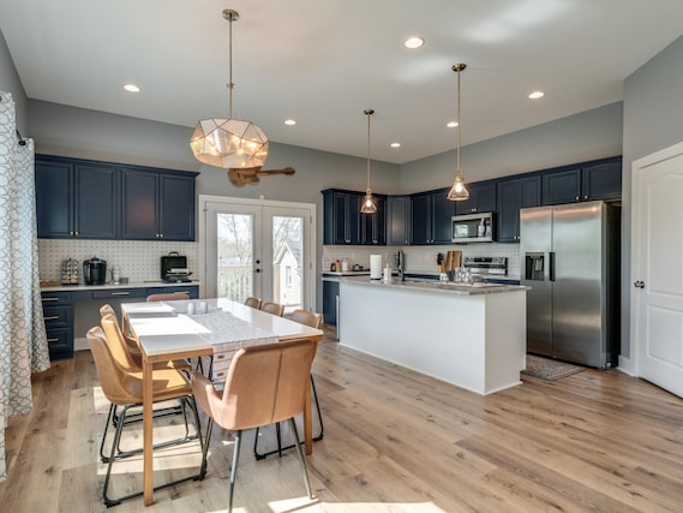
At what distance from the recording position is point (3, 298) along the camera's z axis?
2991 millimetres

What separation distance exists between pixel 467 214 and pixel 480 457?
15.1 ft

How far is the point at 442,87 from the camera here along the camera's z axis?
4398mm

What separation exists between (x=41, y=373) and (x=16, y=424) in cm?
151

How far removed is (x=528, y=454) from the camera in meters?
2.48

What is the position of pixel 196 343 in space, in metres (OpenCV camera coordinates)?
(-0.79, 0.47, 2.18)

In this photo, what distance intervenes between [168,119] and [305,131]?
1.92 metres

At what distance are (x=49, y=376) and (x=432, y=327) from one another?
3.95 m

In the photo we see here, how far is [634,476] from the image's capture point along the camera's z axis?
7.33 ft

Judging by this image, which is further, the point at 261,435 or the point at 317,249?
the point at 317,249

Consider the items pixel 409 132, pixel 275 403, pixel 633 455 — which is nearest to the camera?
pixel 275 403

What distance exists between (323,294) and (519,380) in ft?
12.6

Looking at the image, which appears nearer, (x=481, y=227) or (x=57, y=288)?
(x=57, y=288)

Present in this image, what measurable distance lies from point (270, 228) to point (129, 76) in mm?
2953

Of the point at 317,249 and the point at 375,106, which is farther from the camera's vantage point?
the point at 317,249

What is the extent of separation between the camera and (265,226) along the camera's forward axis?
6.52 meters

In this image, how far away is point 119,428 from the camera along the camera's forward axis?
2.14 metres

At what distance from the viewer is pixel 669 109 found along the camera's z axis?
359 cm

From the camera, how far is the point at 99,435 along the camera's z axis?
2810 millimetres

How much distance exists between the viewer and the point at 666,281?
367 centimetres

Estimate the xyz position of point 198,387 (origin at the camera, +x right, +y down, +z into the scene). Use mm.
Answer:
(-760, 697, 2134)

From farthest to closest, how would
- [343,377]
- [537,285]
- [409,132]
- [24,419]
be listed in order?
[409,132]
[537,285]
[343,377]
[24,419]

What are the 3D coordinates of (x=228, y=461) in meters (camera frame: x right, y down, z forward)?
(-0.69, 1.26, 2.46)
